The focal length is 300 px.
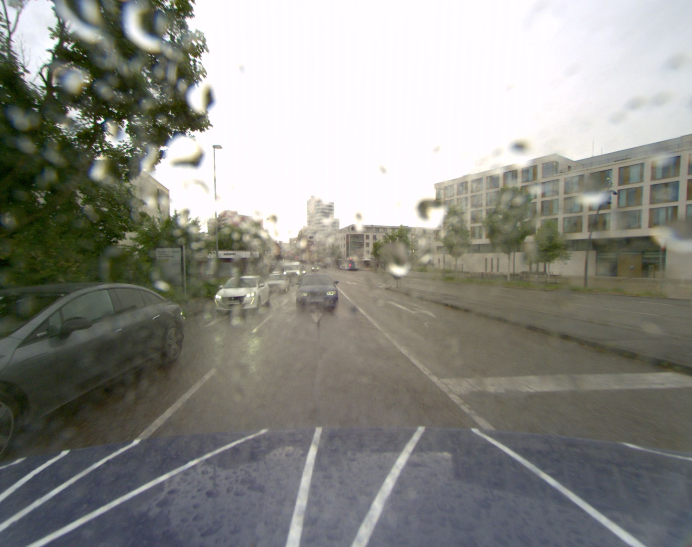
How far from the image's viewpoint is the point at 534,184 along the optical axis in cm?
5824

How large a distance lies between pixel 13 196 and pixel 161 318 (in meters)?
7.29

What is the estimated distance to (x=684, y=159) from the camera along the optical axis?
144 ft

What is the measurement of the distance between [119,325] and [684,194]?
62.9 metres

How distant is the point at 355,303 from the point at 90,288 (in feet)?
32.2

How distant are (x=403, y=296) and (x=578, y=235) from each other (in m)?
50.3

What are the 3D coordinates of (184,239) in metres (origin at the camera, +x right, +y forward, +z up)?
(-8.73, 15.60, 1.80)

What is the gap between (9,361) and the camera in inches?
97.1

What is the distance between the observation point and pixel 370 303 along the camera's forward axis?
1372 cm

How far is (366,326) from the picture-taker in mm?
8578

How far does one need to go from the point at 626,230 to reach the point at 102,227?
62.8 m

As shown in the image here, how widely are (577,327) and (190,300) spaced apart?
13.3 meters

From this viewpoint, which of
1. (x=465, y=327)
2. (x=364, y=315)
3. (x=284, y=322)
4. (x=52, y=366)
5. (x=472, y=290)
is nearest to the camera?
(x=52, y=366)

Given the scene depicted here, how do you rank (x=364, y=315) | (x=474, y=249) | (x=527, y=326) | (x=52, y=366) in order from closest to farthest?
(x=52, y=366), (x=527, y=326), (x=364, y=315), (x=474, y=249)

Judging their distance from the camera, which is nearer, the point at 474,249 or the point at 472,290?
the point at 472,290

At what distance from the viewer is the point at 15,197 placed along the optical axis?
791 cm

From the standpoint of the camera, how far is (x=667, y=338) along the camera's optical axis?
692 centimetres

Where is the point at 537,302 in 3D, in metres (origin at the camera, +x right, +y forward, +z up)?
(7.76, 13.25, -1.20)

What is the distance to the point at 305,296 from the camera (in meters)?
12.0

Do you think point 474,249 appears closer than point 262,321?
No

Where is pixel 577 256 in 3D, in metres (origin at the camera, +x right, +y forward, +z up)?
(38.58, 54.91, 2.82)

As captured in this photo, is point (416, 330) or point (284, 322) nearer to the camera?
point (416, 330)

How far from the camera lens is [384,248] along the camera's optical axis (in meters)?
55.8
